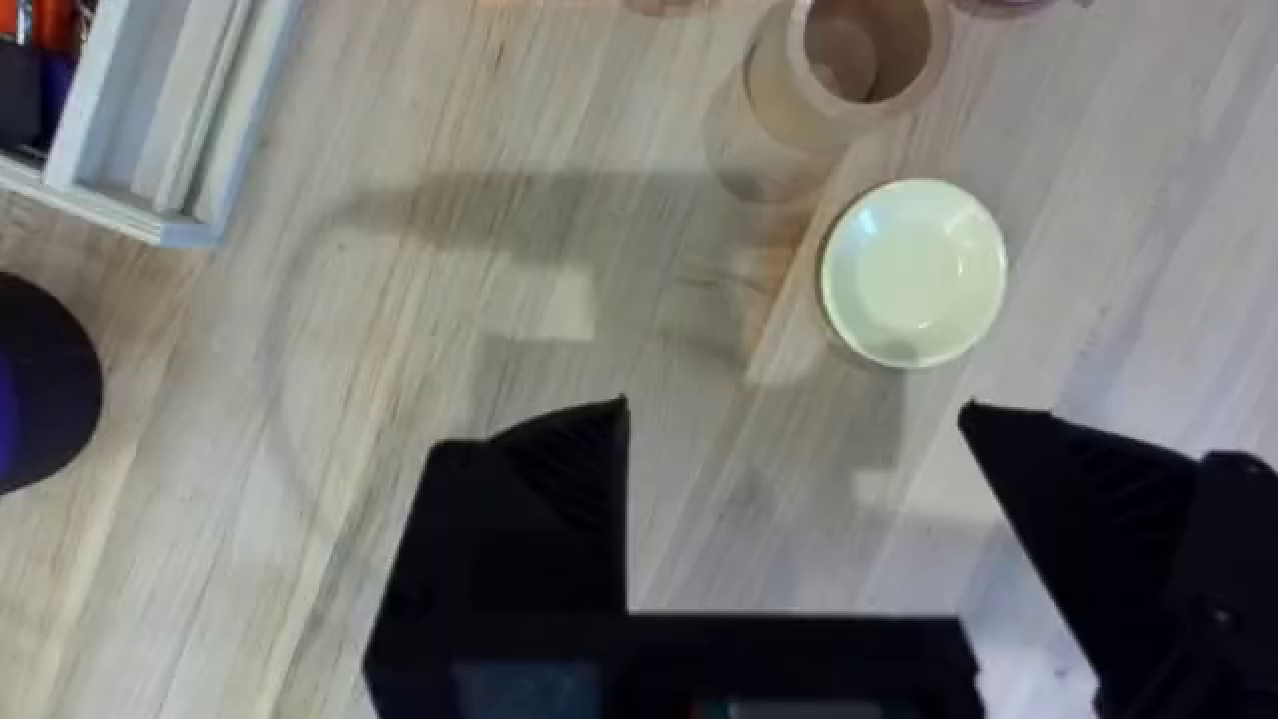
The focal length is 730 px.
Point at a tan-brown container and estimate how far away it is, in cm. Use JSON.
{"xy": [839, 72], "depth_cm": 30.0}
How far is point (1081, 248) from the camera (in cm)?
31.9
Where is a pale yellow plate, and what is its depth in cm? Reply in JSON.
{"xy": [917, 274], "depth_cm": 31.3}
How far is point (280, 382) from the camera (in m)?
0.309
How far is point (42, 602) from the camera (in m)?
0.316
